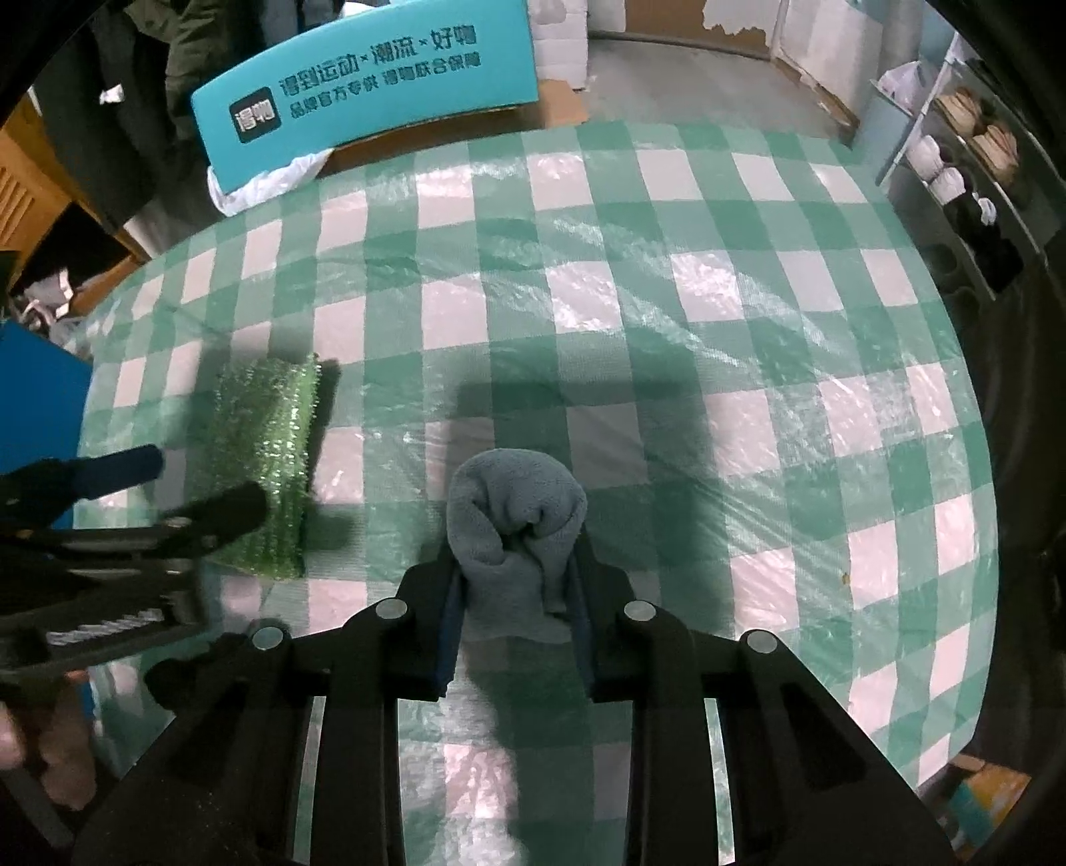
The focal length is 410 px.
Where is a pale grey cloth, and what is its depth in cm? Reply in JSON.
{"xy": [516, 506], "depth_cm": 10.0}
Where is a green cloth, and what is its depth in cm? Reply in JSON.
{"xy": [708, 317], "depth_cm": 16.4}
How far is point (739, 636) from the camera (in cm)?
12.8
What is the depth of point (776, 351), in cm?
15.5
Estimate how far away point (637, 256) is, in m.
0.17
